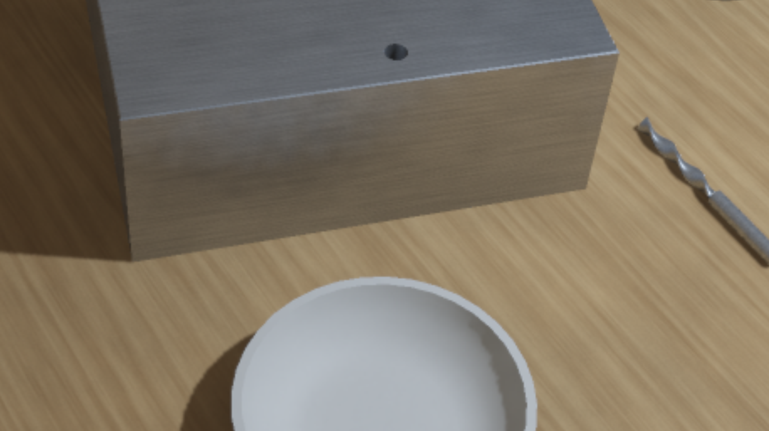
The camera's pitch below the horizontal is 50°.
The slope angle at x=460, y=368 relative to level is 36°.
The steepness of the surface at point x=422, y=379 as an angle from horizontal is 3°.
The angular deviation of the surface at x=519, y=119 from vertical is 0°.
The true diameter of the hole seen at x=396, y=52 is 0.8 centimetres.
